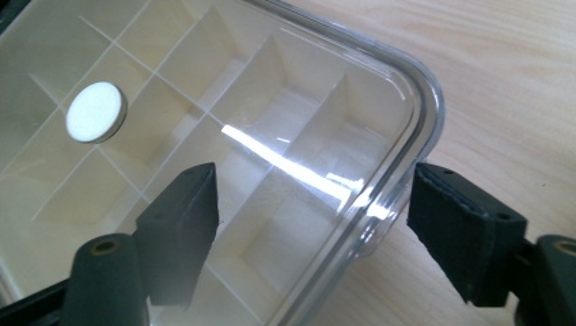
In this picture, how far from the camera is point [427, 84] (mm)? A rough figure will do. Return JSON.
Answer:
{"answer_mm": 121}
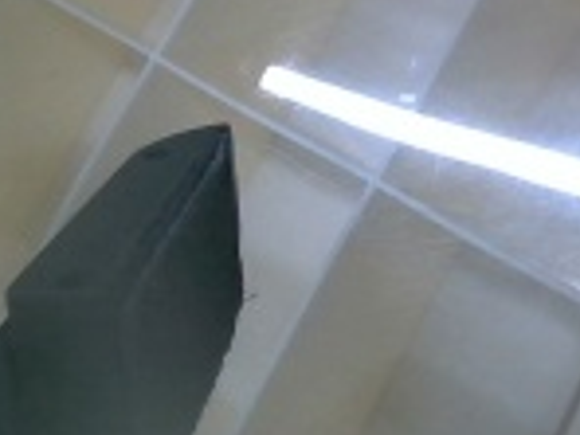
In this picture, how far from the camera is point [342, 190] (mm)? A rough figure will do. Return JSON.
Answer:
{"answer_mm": 199}
